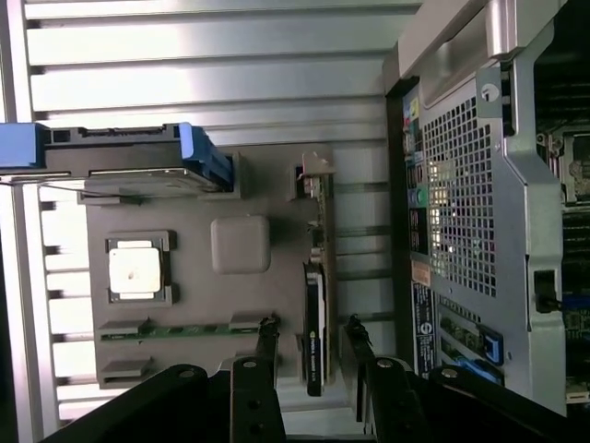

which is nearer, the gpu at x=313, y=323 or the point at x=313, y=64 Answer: The gpu at x=313, y=323.
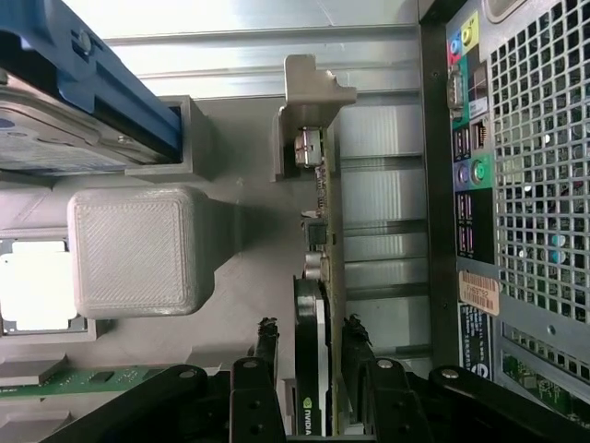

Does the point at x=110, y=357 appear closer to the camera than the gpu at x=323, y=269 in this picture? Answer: No.
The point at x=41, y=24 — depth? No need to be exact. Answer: Approximately 72mm.
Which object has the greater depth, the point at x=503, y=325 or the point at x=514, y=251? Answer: The point at x=503, y=325.
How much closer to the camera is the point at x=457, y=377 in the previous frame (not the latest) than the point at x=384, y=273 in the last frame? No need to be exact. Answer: 128mm.
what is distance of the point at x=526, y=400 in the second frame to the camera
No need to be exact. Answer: Approximately 86mm.
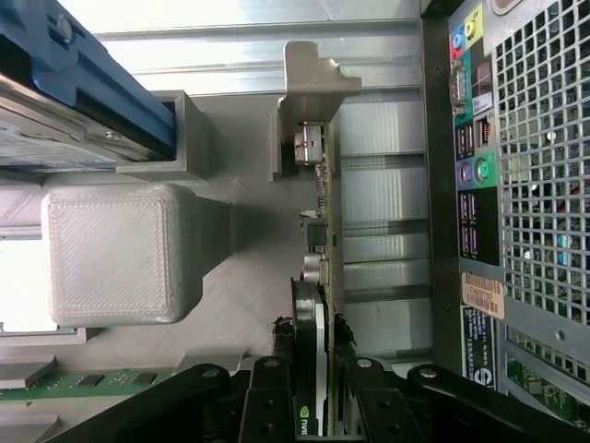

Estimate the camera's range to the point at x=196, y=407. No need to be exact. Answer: Approximately 91mm.
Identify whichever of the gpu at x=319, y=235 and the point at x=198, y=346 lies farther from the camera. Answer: The point at x=198, y=346.
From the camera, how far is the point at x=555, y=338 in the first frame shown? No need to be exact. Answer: Approximately 166mm.
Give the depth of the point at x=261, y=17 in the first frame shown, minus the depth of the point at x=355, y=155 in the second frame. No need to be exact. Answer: 99mm.
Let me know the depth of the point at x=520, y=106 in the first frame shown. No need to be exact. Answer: Approximately 176mm.
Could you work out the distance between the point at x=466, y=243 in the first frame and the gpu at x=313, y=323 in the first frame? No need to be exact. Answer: Approximately 112mm.
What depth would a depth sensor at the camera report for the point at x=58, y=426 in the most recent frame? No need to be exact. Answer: Approximately 209mm.
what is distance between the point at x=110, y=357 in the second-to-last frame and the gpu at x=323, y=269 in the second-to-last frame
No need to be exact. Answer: Approximately 154mm.
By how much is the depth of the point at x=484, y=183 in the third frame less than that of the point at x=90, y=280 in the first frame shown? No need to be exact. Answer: 144mm.
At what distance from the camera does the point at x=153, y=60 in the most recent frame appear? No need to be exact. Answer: Approximately 213mm.
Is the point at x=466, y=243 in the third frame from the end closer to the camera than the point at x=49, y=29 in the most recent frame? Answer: No.
